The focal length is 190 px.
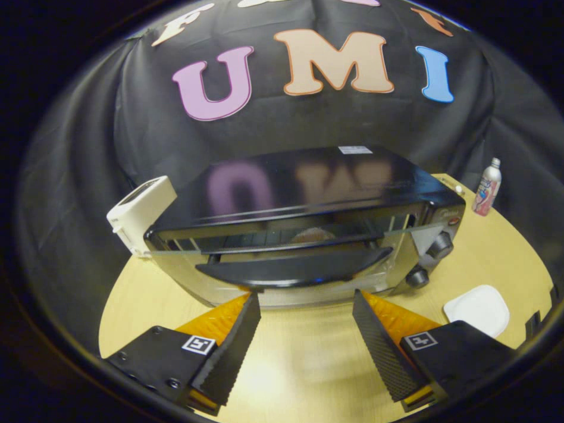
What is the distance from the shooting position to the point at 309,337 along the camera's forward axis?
0.200 metres

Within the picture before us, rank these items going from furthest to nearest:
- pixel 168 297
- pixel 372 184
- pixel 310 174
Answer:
pixel 168 297 > pixel 310 174 > pixel 372 184

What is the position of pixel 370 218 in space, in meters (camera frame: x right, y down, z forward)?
(0.076, 0.007, 0.156)

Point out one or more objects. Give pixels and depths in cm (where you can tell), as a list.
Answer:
- wooden table (304, 366)
- glass door (281, 251)
- toaster oven (304, 224): 16.2 cm
- door handle (295, 269)
- slim bottle (487, 187)
- small white dish (477, 309)

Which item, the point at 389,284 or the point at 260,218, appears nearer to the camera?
the point at 260,218

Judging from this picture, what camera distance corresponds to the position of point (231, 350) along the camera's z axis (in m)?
0.070

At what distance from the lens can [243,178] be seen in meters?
0.257

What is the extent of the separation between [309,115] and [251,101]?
0.199m

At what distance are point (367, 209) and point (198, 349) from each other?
16.2 centimetres

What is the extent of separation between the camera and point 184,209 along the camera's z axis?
20.9 cm

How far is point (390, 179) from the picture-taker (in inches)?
7.40

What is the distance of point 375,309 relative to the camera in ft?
0.326

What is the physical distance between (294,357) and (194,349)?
0.190m

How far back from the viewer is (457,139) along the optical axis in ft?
1.687

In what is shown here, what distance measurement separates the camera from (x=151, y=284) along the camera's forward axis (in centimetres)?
31.0

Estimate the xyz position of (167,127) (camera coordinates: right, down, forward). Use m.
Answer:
(-0.463, -0.379, 0.599)

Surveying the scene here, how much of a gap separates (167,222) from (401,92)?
0.766 m

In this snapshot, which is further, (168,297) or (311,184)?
(168,297)
